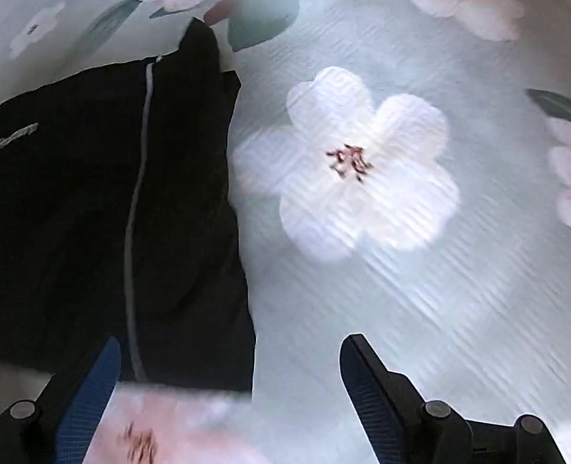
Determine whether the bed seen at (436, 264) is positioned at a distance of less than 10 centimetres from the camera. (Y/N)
N.
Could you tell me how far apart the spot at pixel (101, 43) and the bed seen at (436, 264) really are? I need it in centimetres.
Straight line: 48.3 centimetres.
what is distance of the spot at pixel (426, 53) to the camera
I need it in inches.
It's 13.1 inches away.
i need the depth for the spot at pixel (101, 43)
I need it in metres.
That's 0.393 metres.
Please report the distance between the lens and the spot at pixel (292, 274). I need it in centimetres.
The depth is 26.6 centimetres.
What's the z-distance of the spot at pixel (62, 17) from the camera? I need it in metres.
Roughly 0.442 metres from the viewpoint.
